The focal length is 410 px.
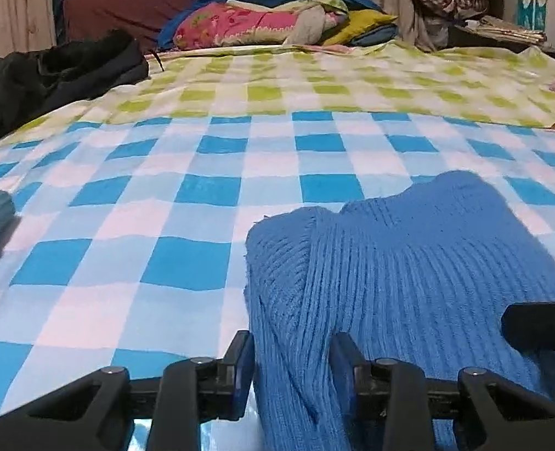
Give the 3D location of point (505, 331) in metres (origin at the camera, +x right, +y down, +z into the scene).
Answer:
(0.089, 0.041, 0.139)

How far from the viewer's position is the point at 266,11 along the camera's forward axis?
1.594 meters

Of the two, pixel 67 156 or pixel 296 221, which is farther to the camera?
pixel 67 156

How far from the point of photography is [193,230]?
30.7cm

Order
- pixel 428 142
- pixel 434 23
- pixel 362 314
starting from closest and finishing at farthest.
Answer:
pixel 362 314 < pixel 428 142 < pixel 434 23

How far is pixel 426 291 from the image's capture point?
17.1 cm

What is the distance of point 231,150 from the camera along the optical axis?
44.8cm

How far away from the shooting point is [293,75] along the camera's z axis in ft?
2.540

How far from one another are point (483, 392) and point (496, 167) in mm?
406

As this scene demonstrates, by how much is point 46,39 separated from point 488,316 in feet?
7.657

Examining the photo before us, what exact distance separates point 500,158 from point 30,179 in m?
0.555

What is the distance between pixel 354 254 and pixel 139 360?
0.403 ft

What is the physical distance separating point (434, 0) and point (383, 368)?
202.3 centimetres

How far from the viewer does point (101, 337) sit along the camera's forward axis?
207 mm

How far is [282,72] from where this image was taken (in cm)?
80.6

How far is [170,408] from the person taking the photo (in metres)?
0.076

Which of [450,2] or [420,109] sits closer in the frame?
[420,109]

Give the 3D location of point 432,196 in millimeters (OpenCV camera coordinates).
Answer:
(106, -21, 266)

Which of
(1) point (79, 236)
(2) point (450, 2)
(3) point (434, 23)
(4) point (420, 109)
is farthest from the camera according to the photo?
(3) point (434, 23)

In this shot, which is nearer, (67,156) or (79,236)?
(79,236)

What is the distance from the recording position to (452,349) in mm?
141

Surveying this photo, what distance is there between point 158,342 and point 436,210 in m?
0.183

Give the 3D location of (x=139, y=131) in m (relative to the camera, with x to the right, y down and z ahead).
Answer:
(-0.185, -0.127, 0.517)
